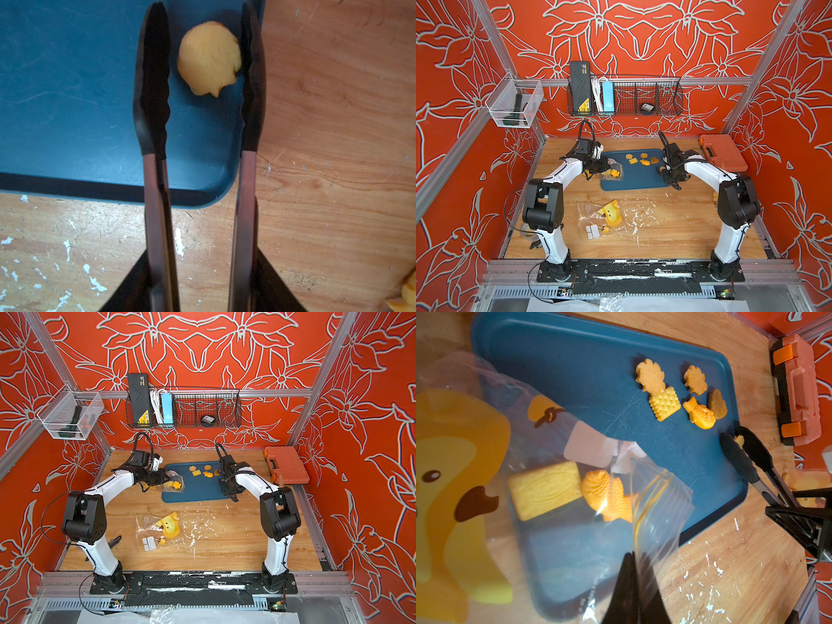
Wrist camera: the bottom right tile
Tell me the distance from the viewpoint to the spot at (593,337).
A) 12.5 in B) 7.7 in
B) 7.7 in

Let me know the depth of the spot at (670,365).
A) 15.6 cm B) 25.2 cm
B) 25.2 cm

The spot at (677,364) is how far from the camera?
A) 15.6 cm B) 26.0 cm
B) 26.0 cm

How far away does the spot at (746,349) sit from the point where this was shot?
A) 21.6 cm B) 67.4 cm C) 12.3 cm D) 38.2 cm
D) 38.2 cm

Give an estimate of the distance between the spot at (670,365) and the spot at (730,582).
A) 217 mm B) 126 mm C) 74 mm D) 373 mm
D) 373 mm

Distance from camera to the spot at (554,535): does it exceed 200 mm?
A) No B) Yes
A) No

